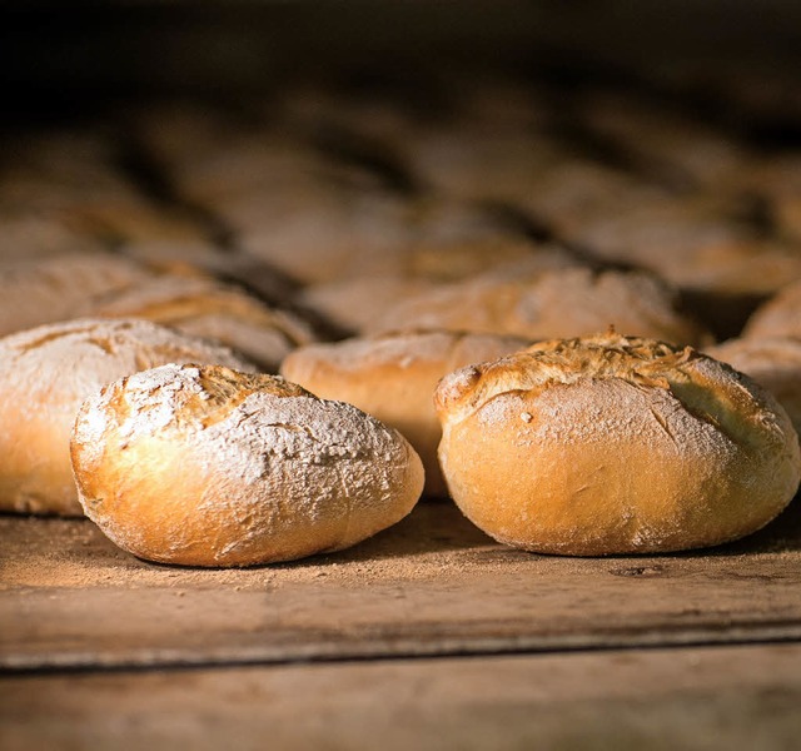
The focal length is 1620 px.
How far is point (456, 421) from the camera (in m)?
0.540
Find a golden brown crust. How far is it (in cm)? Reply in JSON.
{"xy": [234, 468], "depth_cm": 49.8}
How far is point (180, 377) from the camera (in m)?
0.525
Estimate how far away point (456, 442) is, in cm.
53.3
